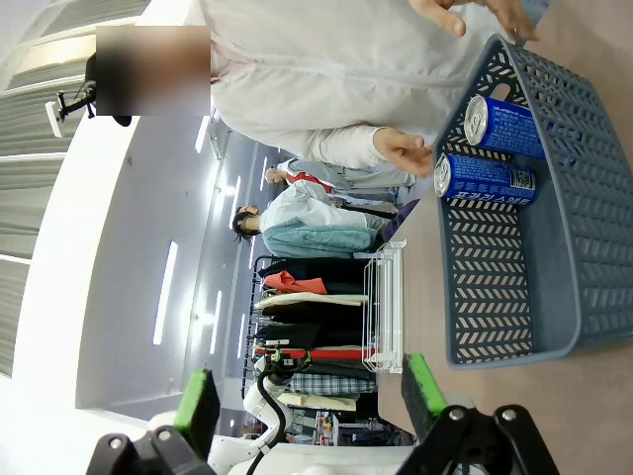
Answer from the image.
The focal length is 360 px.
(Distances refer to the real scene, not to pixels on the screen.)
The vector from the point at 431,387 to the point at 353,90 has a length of 0.569m.
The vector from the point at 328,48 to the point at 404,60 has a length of 0.128m.
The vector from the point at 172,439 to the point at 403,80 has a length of 0.621m.
